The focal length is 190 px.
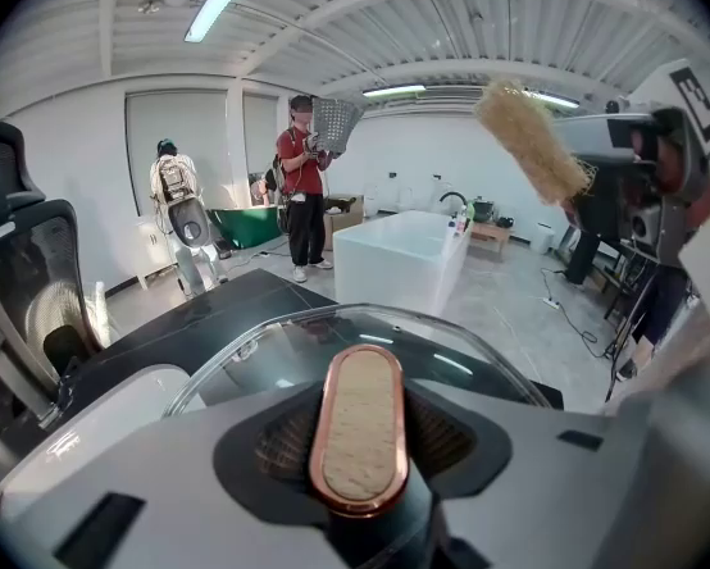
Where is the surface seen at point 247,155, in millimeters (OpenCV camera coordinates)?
(-1818, -2165, 2692)

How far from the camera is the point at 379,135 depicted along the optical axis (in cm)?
382.8

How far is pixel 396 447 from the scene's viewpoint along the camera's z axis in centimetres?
7.0

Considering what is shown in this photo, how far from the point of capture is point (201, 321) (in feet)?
0.718

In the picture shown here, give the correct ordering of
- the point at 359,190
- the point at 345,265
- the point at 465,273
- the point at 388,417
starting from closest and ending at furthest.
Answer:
the point at 388,417 → the point at 345,265 → the point at 465,273 → the point at 359,190

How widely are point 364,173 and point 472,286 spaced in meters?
4.045

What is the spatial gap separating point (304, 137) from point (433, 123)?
137.34 inches

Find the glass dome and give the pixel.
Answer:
(465,358)

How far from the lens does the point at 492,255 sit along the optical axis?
248.5cm

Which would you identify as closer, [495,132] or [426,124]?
[495,132]

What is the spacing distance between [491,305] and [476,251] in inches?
54.89

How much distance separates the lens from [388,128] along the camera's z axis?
12.001 feet

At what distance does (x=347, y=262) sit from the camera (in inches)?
47.98

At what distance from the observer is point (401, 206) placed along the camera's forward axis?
4433 millimetres

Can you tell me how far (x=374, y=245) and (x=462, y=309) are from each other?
982mm

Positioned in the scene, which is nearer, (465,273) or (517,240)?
(465,273)

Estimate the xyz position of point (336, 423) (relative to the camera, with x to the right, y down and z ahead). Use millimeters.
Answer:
(-10, 67, 81)

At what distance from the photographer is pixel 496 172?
295.7 centimetres
